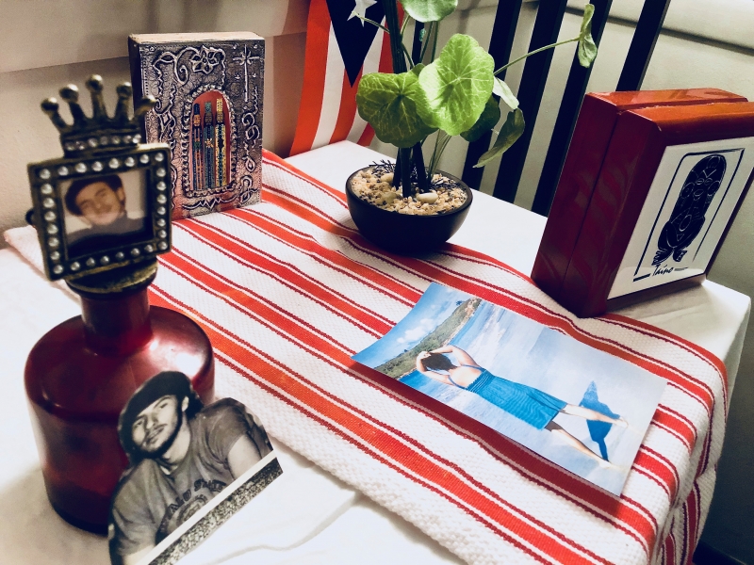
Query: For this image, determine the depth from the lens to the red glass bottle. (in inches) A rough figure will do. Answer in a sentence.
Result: The camera is separated from the red glass bottle by 13 inches.
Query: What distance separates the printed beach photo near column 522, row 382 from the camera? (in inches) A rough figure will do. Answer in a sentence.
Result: The distance from the camera to the printed beach photo near column 522, row 382 is 18 inches.
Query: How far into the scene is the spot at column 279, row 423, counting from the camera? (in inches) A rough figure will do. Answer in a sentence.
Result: The image puts the spot at column 279, row 423 at a depth of 17 inches.
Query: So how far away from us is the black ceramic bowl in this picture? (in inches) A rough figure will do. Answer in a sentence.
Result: From the lens, the black ceramic bowl is about 22 inches away.
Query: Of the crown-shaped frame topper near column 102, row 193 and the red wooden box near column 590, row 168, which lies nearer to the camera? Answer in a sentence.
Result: In the depth comparison of the crown-shaped frame topper near column 102, row 193 and the red wooden box near column 590, row 168, the closer one is the crown-shaped frame topper.
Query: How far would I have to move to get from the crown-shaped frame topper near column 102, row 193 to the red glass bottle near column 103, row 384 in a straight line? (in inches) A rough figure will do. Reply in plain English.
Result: Straight-line distance, the crown-shaped frame topper near column 102, row 193 to the red glass bottle near column 103, row 384: 3 inches.
